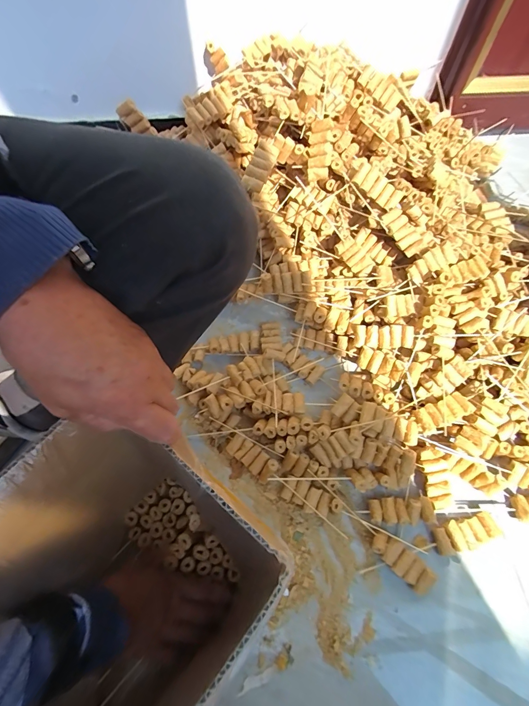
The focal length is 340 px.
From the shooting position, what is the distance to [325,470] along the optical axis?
0.53 meters

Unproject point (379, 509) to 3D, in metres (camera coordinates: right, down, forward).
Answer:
(0.173, 0.234, 0.513)

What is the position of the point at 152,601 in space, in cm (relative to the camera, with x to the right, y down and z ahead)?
(-12.1, 26.8, 37.0)

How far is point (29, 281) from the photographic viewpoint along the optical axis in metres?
0.19

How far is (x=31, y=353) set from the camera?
19.4 centimetres

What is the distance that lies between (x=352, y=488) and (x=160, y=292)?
0.45 meters

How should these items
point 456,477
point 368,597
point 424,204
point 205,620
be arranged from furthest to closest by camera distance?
point 424,204 > point 456,477 > point 368,597 > point 205,620

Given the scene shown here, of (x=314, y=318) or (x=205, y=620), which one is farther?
(x=314, y=318)

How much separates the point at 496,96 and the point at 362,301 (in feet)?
2.71

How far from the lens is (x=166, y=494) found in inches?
19.40

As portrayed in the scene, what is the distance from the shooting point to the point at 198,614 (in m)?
0.40

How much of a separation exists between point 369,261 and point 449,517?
1.471 feet

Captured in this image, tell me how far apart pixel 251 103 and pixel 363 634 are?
3.218ft

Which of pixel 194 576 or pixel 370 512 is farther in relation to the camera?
pixel 370 512

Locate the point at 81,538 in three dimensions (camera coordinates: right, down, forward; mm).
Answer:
(-192, 194, 360)

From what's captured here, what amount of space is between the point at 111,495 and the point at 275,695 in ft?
1.13

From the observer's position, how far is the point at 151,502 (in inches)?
19.09

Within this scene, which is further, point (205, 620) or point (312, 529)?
point (312, 529)

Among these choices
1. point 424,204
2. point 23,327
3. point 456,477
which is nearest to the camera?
point 23,327

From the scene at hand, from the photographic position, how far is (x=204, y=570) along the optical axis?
0.44 meters

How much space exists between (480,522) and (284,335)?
1.426 feet

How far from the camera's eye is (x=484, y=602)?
1.588 feet

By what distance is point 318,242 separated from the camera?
2.328ft
